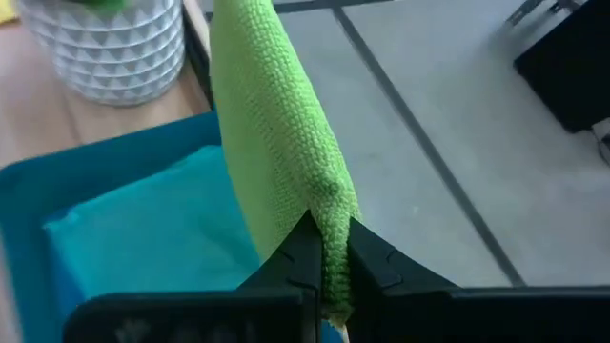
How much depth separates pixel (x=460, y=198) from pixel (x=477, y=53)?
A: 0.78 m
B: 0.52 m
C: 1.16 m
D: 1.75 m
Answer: B
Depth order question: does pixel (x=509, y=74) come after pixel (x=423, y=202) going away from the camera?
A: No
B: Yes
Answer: B
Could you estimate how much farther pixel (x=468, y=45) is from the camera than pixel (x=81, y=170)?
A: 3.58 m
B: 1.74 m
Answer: B
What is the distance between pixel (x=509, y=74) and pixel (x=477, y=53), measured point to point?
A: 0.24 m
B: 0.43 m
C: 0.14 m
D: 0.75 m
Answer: A
